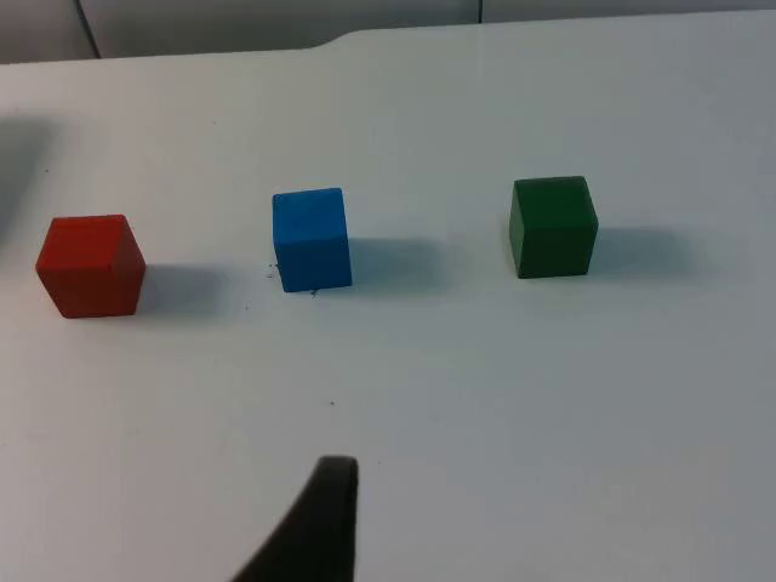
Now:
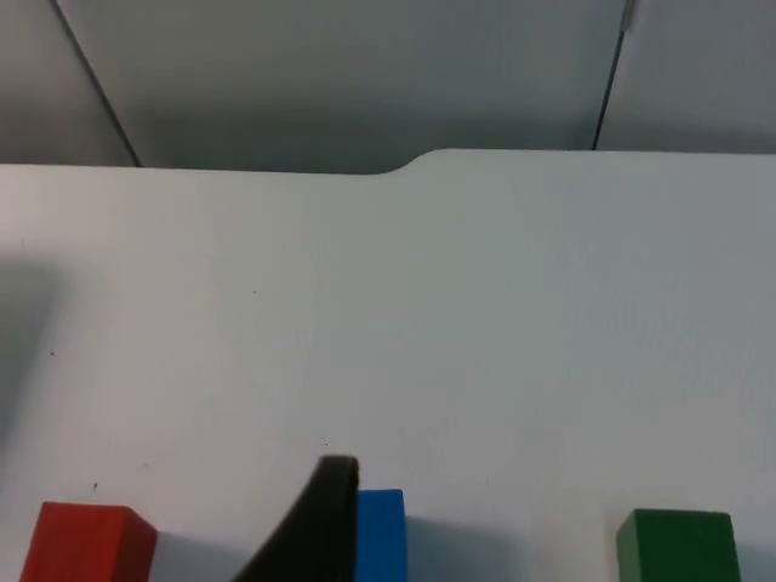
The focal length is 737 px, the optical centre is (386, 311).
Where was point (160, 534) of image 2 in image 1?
[149, 266]
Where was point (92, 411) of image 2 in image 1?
[85, 201]
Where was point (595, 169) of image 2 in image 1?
[481, 34]
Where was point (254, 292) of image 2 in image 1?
[214, 123]
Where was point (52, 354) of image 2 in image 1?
[48, 171]
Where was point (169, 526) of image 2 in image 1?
[155, 261]
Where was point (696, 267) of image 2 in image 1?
[561, 83]
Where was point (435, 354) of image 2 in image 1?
[364, 147]
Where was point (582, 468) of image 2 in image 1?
[482, 200]
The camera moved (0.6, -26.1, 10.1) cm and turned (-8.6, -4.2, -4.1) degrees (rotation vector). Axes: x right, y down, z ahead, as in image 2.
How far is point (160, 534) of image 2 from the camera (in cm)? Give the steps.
Same point in image 1: (149, 266)
Lens distortion: small
Without the rotation = (149, 266) rotated by (8.6, 4.2, 4.1) degrees = (211, 140)
Parallax in y = 140 - 534 = -394 px
Pixels from centre = 140 - 311 = -171 px
Depth = (focal length * move down - pixels from centre * move ahead) / parallax = (737 * (-26.1) - (-171) * 10.1) / (-394) = (-19235.7 - (-1727.1)) / (-394) = -17508.6 / (-394) = 44.4 cm
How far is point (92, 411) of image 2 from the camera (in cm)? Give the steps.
Same point in image 1: (85, 201)
Lens distortion: small
Without the rotation = (85, 201) rotated by (8.6, 4.2, 4.1) degrees = (149, 69)
Parallax in y = 69 - 411 = -342 px
Pixels from centre = 69 - 311 = -242 px
Depth = (focal length * move down - pixels from centre * move ahead) / parallax = (737 * (-26.1) - (-242) * 10.1) / (-342) = (-19235.7 - (-2444.2)) / (-342) = -16791.5 / (-342) = 49.1 cm
